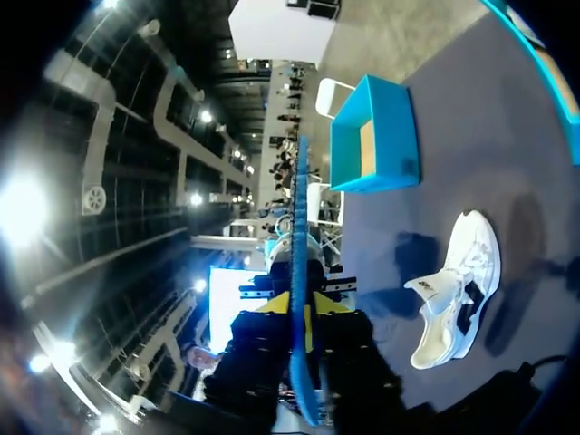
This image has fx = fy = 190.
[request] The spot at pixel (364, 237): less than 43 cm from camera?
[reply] Nope.
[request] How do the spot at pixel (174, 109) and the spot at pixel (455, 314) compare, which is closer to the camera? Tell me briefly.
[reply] The spot at pixel (455, 314) sits closer.
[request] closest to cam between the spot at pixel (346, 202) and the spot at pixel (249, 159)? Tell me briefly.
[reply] The spot at pixel (346, 202), I think.
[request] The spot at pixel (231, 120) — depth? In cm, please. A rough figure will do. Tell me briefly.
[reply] The camera is 656 cm from the spot at pixel (231, 120).
